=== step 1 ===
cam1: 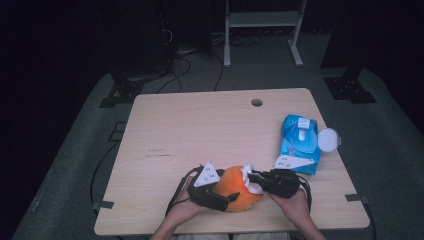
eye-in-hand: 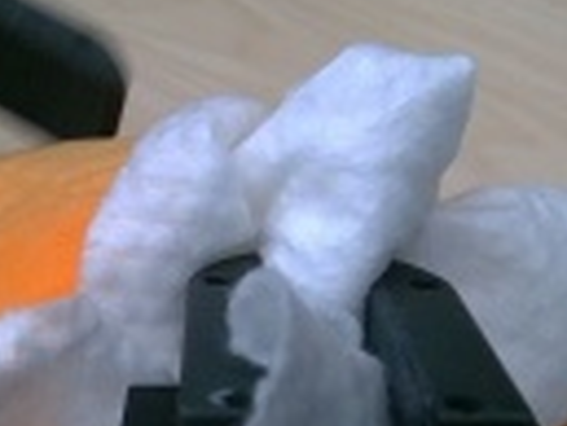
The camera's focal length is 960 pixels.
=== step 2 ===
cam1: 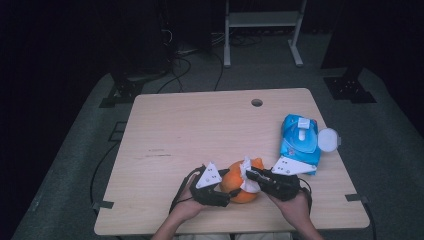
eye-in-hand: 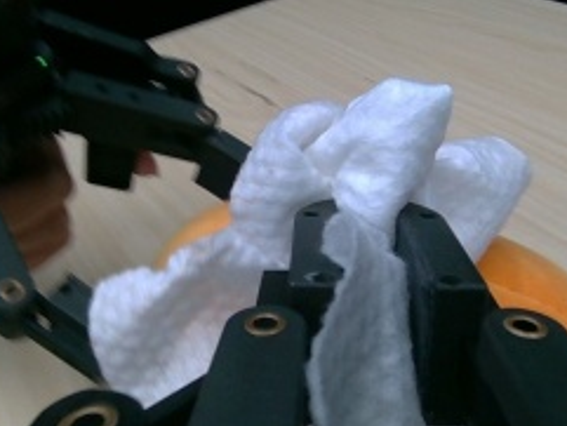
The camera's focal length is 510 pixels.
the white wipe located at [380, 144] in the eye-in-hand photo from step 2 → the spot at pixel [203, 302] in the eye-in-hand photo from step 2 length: 48 millimetres
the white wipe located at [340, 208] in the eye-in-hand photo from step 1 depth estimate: 99 millimetres
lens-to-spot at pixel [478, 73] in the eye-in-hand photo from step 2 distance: 409 millimetres
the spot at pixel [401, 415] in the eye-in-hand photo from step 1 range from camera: 80 millimetres
